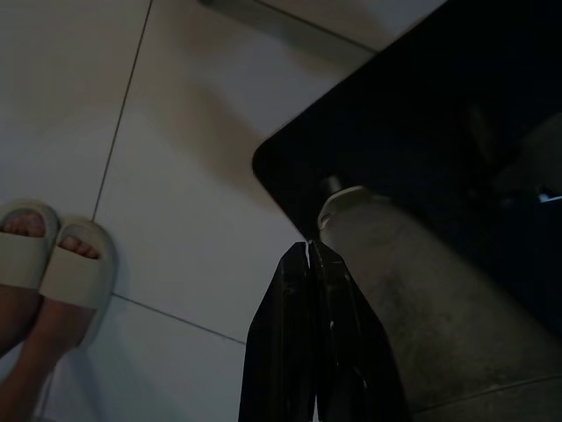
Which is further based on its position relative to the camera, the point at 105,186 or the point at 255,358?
the point at 105,186

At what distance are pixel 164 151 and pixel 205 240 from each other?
155mm

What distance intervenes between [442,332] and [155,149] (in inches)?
20.69

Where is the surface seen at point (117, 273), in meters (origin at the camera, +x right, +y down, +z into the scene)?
(-0.274, 0.104, 0.582)

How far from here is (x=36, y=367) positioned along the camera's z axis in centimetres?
50.8

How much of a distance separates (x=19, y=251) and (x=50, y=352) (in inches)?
6.16

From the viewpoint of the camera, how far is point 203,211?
0.570 metres

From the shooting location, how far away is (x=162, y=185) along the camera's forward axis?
0.560 meters

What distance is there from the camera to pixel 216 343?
2.005ft

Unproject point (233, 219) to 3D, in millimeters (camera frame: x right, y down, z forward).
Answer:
(-80, 13, 574)

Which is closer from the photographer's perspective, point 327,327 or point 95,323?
point 327,327

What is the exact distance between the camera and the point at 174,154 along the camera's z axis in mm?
550

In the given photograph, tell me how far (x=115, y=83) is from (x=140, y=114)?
0.185ft

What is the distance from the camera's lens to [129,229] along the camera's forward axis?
0.572 metres

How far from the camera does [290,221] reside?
0.584m

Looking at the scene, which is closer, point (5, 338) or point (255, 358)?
point (255, 358)

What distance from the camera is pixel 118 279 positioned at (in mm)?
583

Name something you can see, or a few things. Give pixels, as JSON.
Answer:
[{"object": "tiled floor", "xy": [176, 132]}]
